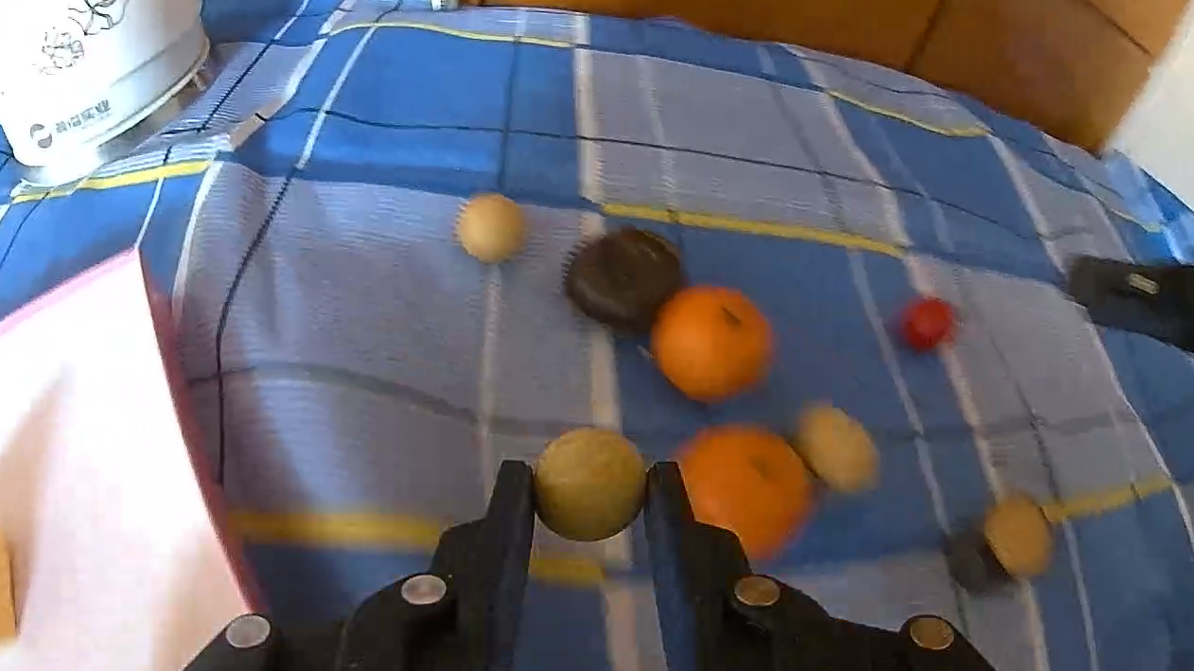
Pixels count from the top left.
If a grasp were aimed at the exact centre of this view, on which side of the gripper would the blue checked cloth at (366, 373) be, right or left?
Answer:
left
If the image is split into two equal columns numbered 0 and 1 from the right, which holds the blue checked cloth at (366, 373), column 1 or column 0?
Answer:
column 1
